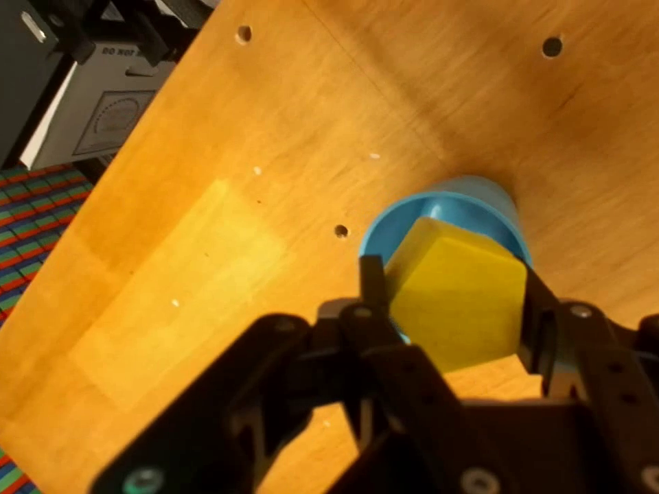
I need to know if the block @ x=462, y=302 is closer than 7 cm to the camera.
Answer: No
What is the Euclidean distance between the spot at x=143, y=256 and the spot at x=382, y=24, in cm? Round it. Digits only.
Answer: 26
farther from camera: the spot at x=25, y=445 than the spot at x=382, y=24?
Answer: Yes
